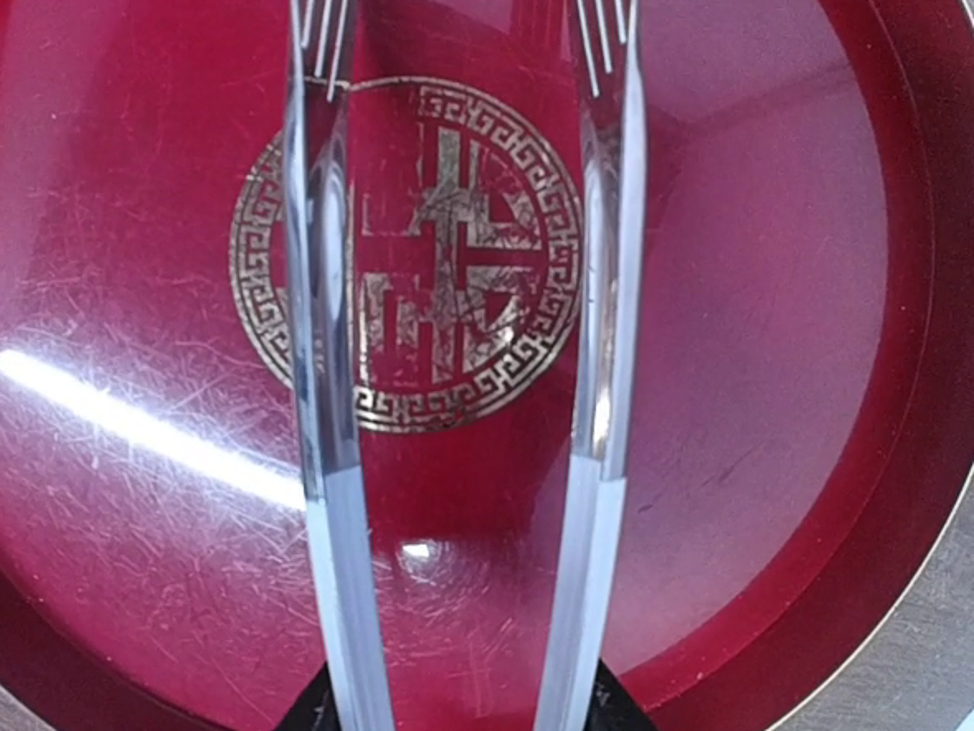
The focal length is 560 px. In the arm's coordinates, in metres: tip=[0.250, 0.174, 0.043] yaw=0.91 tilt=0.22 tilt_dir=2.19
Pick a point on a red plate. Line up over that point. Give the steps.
Red plate: at (113, 560)
Where the gripper would land: (453, 592)
Error right in the image ≈ -0.084 m
Error up in the image ≈ 0.008 m
Image right, in the arm's axes = (cos(yaw), sin(yaw)) = (cos(0.91), sin(0.91)) = (0.614, 0.790)
Image up, in the arm's axes = (-sin(yaw), cos(yaw)) = (-0.790, 0.614)
Move = error right * image right + error up * image up = -0.084 * (0.614, 0.790) + 0.008 * (-0.790, 0.614) = (-0.058, -0.061) m
Goal = tip + move = (0.250, 0.174) + (-0.058, -0.061) = (0.192, 0.113) m
Length of the move = sqrt((-0.058)^2 + (-0.061)^2) = 0.084 m
Lined up before moving (within 0.02 m)? 0.084 >= 0.02, so no
